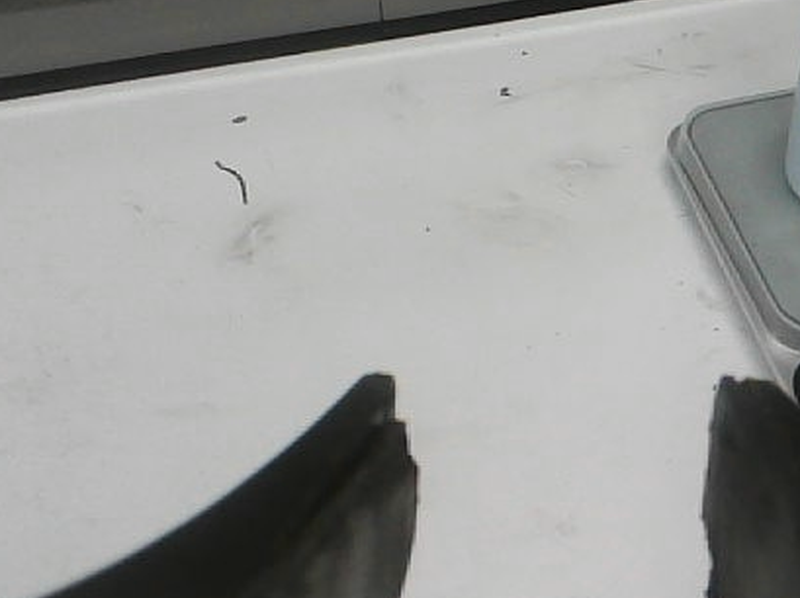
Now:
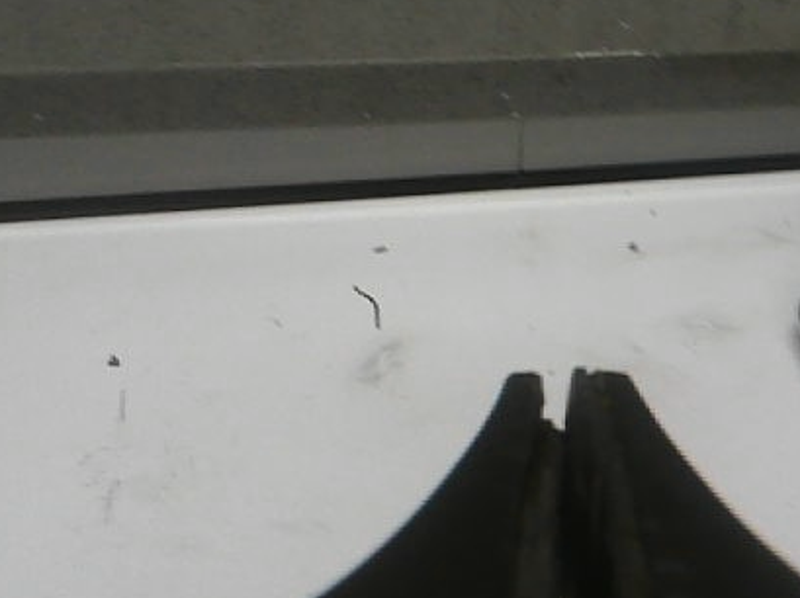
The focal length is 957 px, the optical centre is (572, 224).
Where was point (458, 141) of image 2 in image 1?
out of view
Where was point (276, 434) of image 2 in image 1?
[154, 320]
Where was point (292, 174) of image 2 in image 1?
[137, 47]
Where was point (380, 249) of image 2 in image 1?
[239, 119]
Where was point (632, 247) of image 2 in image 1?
[504, 92]
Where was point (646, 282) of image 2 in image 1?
[519, 127]
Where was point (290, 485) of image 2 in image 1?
[174, 368]
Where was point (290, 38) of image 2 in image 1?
out of view
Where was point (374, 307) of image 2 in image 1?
[239, 182]
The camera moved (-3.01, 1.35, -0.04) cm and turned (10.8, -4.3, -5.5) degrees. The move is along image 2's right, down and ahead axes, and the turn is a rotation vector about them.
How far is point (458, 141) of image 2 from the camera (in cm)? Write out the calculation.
In image 1: out of view, so can't triangulate
Depth by eye ≈ 56.9 cm
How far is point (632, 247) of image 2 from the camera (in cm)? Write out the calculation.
In image 1: (504, 92)
Lens distortion: small
Corrected for the turn = (504, 92) rotated by (-10.8, 4.3, 5.5) degrees = (581, 271)
Parallax in x = 581 - 632 = -51 px
Pixels from centre = 581 - 572 = 9 px
Depth = (focal length * move right - pixels from centre * move ahead) / parallax = (957 * (-3.01) - 9 * (-0.04)) / (-51) = (-2880.57 - (-0.36)) / (-51) = -2880.21 / (-51) = 56.5 cm
